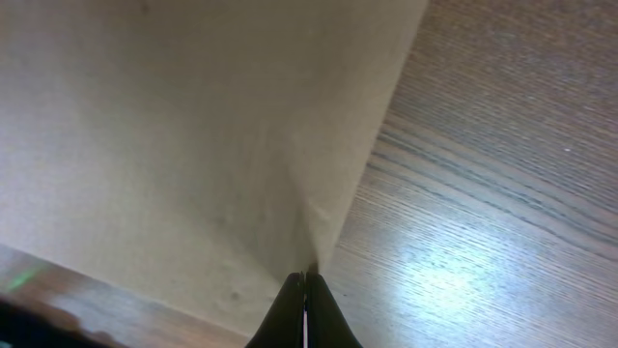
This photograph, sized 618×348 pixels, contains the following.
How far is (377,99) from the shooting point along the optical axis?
0.185 m

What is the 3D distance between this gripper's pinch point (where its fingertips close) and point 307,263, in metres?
0.145

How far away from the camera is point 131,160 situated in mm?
228

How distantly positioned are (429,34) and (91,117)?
0.227m

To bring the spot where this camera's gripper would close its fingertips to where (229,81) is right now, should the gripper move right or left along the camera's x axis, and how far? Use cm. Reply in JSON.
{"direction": "left", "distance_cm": 4.7}

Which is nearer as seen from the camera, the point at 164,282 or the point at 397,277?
the point at 397,277

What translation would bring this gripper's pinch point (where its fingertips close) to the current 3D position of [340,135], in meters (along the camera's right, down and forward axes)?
(0.021, -0.058, 0.101)

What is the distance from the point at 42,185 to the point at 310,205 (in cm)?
22.3

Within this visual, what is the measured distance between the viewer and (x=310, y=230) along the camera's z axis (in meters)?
0.225

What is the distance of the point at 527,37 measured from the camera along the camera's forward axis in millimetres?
162

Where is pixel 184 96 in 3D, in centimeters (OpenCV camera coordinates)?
(-7.8, -4.9, 20.1)

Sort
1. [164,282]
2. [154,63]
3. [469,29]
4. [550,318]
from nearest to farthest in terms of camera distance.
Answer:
1. [469,29]
2. [154,63]
3. [550,318]
4. [164,282]

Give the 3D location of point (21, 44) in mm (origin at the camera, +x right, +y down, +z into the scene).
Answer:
(-193, -87, 211)

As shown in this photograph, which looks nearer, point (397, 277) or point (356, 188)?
point (356, 188)

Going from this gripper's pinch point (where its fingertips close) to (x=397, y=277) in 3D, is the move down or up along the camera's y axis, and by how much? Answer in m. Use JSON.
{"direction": "down", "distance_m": 0.044}

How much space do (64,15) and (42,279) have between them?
266mm

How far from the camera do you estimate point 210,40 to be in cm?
18.4

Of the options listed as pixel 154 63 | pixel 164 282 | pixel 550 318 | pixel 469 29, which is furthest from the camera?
pixel 164 282

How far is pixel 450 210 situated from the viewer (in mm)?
207

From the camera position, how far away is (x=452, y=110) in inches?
7.19

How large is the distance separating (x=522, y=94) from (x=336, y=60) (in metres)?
0.105

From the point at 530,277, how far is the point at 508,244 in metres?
0.033

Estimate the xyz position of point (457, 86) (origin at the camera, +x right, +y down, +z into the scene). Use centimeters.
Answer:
(8.6, -4.9, 17.7)

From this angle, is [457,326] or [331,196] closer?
[331,196]

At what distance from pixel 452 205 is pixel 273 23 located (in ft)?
0.520

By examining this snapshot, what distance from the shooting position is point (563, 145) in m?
0.179

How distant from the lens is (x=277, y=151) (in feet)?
0.671
